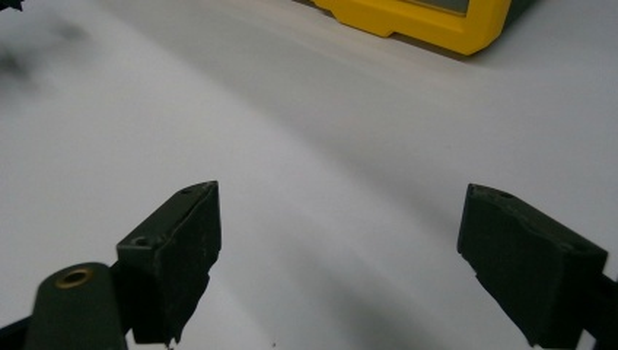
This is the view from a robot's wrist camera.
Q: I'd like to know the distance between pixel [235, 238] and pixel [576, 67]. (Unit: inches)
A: 8.9 inches
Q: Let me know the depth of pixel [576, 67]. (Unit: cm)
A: 19.1 centimeters
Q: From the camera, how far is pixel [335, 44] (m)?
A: 0.251 meters
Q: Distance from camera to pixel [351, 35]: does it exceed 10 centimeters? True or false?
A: true
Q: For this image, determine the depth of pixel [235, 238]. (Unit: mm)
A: 166 millimeters
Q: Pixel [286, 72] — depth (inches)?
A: 9.5 inches
